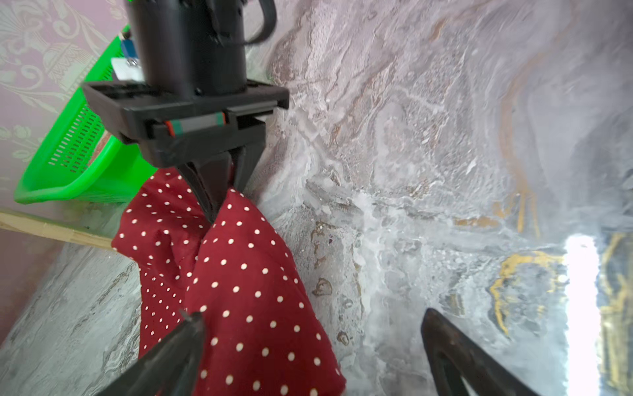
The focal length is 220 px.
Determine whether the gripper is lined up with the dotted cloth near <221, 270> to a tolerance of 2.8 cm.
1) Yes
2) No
2
